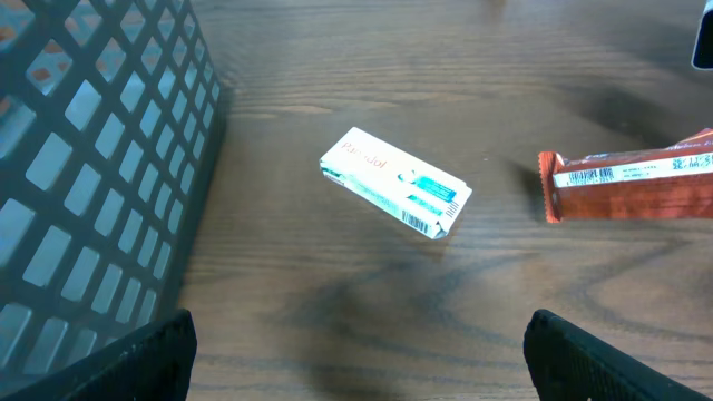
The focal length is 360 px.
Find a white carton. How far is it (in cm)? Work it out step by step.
Location: (417, 193)
Edges: (378, 206), (408, 154)
Size in pixels = sqrt((408 - 378)^2 + (206 - 154)^2) = 60 px
Actual size: about 5.3 cm
Depth = focal length * actual size / size in pixels = 360 * 5.3 / 60 = 31.8 cm
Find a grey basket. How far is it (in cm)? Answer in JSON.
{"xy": [109, 88], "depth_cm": 20.0}
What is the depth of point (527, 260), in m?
0.292
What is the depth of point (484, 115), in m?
0.375
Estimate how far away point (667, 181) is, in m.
0.235
